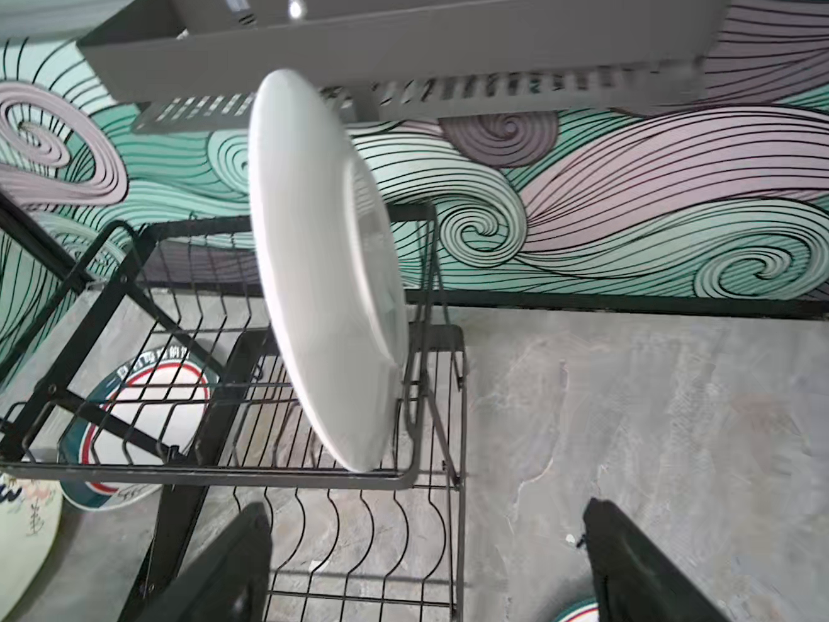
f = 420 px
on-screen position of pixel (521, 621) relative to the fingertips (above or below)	Below
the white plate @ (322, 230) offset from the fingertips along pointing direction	11.5 centimetres
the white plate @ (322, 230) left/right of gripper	Left
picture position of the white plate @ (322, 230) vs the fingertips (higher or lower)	Higher
